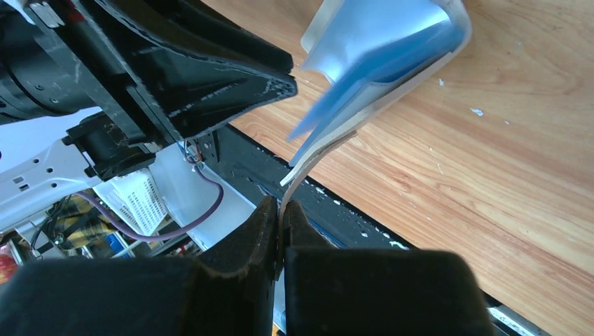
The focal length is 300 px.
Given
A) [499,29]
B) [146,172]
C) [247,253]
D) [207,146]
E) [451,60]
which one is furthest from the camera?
[146,172]

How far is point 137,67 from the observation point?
144mm

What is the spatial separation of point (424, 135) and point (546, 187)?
2.84 inches

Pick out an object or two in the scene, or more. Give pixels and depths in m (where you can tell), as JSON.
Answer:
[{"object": "purple cable", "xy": [219, 198]}, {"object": "wooden table", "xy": [490, 175], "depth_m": 0.185}, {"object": "holder", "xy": [392, 49], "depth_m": 0.178}]

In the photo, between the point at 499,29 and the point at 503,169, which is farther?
the point at 503,169

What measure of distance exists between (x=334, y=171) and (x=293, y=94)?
114 mm

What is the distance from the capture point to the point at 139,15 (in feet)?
0.42

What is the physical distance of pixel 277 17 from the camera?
9.44 inches

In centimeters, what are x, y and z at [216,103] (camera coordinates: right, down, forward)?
(-4.9, -3.9, 18.7)

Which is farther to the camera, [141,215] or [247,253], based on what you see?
[141,215]

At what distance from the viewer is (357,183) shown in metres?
0.28

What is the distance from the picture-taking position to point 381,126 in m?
0.22

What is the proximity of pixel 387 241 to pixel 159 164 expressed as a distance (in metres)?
0.63

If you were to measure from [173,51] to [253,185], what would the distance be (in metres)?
0.29

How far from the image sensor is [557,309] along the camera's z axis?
20.0 cm

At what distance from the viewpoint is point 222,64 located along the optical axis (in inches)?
6.34

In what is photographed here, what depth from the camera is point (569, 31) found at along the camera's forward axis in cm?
12.9

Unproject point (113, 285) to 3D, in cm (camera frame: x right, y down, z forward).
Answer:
(-1.9, 1.3, 3.1)
